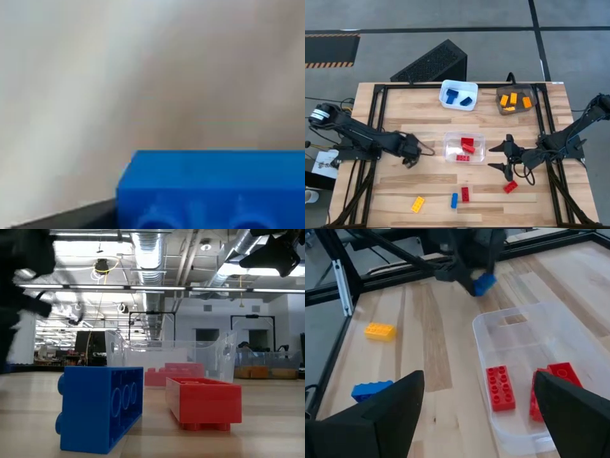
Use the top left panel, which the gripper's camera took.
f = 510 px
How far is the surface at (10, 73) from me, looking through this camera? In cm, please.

15.1 cm

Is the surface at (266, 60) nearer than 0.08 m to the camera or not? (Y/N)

N

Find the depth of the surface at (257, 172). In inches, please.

3.8 in

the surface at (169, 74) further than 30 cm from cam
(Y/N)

N

